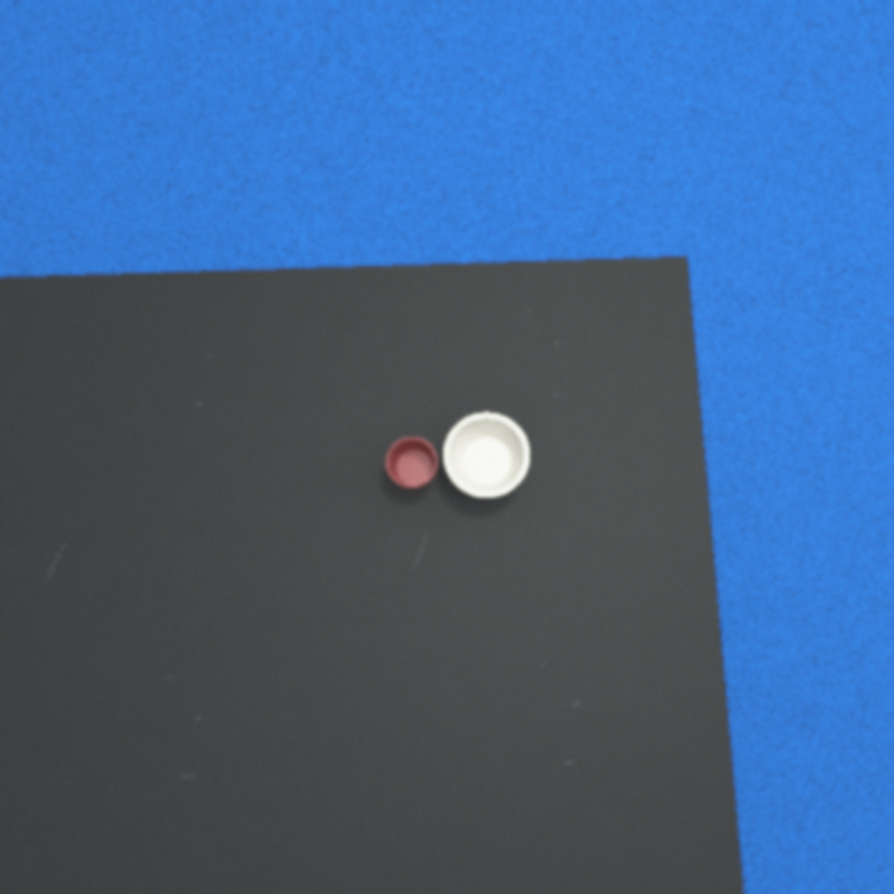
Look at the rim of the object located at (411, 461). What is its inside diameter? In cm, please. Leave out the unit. 5
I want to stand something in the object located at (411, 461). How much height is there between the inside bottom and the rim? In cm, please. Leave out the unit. 3
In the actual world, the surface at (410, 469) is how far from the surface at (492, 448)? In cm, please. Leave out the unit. 9
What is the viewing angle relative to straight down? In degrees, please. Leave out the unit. 12
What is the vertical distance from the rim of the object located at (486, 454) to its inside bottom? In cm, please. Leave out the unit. 3
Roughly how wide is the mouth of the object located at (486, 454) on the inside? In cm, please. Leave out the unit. 8
